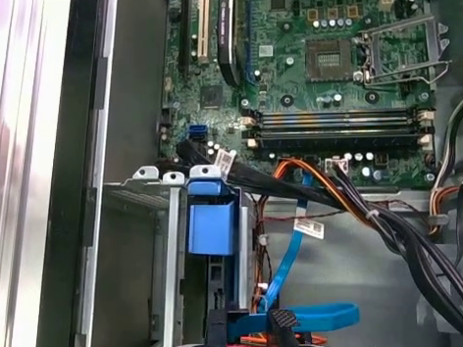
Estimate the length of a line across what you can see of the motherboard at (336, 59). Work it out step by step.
Actual size ≈ 25.8 cm
Endpoints: (167, 46), (447, 68)
Apparent size = √((447 − 167)² + (68 − 46)²) = 281 px
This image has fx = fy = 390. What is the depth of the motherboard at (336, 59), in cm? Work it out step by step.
Depth = focal length × actual size ÷ apparent size = 390 × 25.8 ÷ 281 = 35.8 cm
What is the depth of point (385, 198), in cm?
34.0
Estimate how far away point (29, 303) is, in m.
0.39
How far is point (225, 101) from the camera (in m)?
0.37
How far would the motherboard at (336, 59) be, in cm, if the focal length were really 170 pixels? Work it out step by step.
Depth = focal length × actual size ÷ apparent size = 170 × 25.8 ÷ 281 = 15.6 cm
